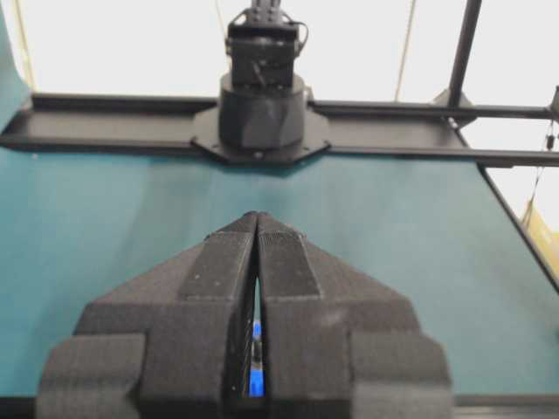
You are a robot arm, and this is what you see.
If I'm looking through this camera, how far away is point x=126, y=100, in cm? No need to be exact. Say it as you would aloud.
ninety-four centimetres
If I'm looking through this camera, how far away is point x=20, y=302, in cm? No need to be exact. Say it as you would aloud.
fifty-three centimetres
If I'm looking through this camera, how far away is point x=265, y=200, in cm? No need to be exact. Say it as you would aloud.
seventy centimetres
